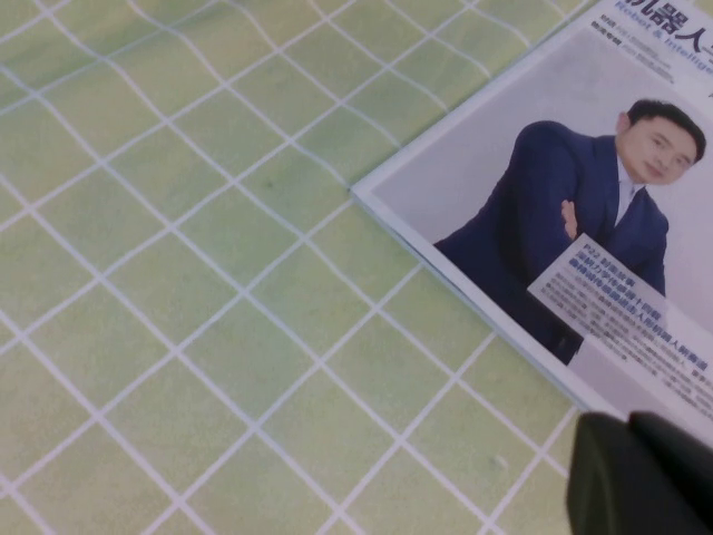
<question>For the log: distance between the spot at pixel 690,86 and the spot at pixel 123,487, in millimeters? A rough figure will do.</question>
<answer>About 376 mm</answer>
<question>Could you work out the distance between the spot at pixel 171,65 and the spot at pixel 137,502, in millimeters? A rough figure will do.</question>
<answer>About 215 mm</answer>
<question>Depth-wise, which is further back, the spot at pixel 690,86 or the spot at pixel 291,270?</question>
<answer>The spot at pixel 690,86</answer>
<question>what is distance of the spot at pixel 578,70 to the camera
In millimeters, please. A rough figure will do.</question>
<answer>About 395 mm</answer>
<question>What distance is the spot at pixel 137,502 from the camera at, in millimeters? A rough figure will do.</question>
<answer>About 260 mm</answer>
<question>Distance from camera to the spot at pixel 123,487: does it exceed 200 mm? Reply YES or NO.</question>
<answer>YES</answer>
